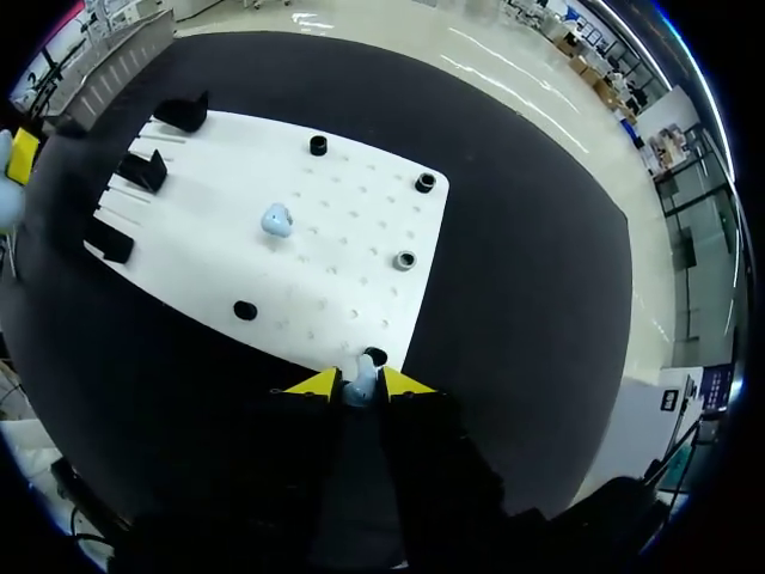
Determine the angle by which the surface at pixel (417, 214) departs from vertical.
89°.
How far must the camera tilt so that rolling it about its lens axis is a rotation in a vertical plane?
75°.
